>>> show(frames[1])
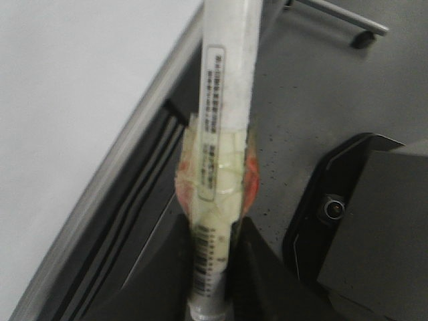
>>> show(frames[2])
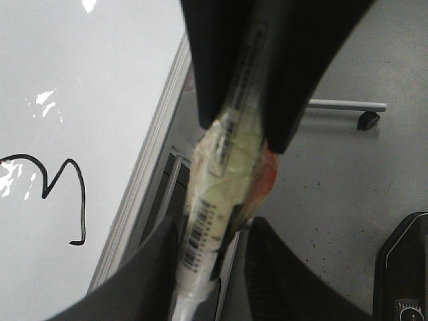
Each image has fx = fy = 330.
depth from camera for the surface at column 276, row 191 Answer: About 1.115 m.
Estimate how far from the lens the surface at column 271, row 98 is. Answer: About 0.084 m.
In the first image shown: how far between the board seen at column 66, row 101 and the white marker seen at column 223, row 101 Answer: About 0.185 m.
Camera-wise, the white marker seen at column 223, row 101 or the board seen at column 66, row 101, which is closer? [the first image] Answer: The white marker.
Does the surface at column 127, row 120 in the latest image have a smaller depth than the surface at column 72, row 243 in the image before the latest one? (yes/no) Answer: No.
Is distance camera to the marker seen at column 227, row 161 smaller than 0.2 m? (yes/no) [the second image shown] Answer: Yes.
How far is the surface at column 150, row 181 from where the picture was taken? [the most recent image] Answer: About 0.309 m.
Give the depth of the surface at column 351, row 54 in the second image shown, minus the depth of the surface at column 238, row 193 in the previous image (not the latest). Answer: 1.142 m.
